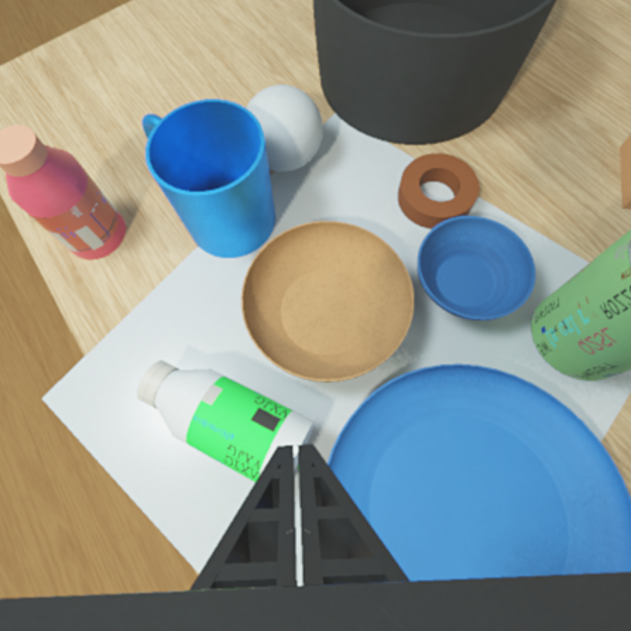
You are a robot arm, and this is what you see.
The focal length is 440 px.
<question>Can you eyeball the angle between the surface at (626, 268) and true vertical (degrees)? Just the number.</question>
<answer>1</answer>
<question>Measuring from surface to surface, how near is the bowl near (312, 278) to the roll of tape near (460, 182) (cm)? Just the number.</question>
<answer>4.7</answer>
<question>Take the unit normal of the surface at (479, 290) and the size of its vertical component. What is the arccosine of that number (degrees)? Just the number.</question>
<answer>0</answer>
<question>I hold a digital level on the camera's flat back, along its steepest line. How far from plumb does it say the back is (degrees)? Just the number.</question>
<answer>70</answer>
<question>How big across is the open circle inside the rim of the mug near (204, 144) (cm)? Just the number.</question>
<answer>7.4</answer>
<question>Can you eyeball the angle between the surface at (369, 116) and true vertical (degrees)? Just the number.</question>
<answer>4</answer>
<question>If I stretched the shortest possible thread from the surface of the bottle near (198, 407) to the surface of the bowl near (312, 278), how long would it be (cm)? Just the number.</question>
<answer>2.0</answer>
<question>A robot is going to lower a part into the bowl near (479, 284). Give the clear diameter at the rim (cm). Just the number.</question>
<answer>7.7</answer>
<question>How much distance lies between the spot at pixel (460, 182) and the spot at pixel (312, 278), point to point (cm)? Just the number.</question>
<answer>14.1</answer>
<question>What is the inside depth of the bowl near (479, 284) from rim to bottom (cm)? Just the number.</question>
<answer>2.7</answer>
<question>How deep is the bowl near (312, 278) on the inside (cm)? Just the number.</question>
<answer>3.1</answer>
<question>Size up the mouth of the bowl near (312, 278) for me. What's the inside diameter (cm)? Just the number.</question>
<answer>11.7</answer>
